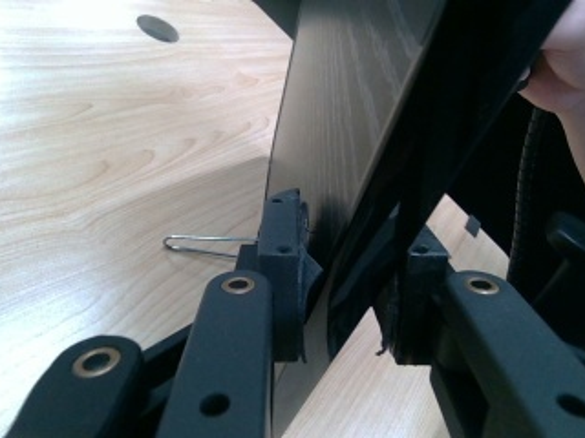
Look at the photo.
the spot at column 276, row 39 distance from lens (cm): 61.3
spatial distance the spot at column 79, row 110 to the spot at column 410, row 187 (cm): 33.5
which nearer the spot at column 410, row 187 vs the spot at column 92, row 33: spot at column 410, row 187
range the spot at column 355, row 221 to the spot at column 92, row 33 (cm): 42.7
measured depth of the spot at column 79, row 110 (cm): 32.6
